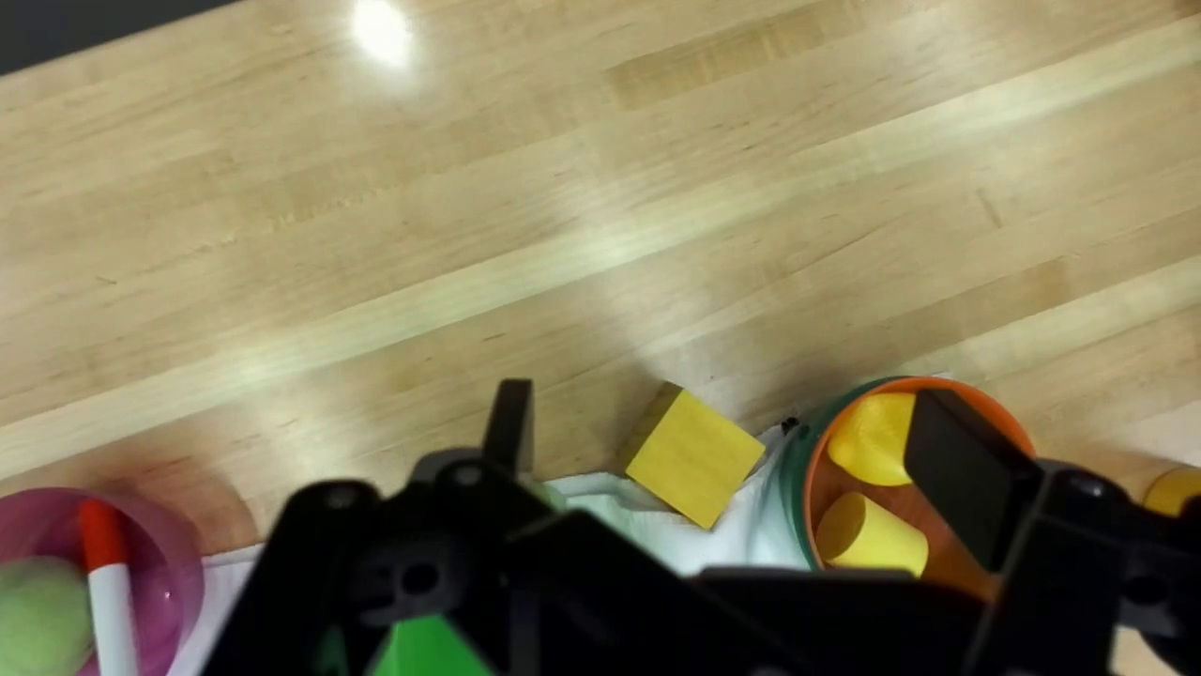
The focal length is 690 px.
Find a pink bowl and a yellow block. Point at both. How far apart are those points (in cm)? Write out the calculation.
Pink bowl: at (183, 574), depth ≈ 34.8 cm
Yellow block: at (697, 456), depth ≈ 33.9 cm
Gap across the image ≈ 26.6 cm
Depth gap = 34.8 − 33.9 = 0.9 cm
Straight-line distance = √(gap across the image² + depth gap²) = √(26.6² + 0.9²) = 26.6 cm
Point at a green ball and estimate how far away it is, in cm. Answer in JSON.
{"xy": [42, 614], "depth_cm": 31.0}
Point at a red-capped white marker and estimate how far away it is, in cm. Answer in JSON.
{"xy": [111, 602], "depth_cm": 31.6}
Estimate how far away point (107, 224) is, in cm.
36.8
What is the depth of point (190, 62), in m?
0.374
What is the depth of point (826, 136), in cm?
39.9
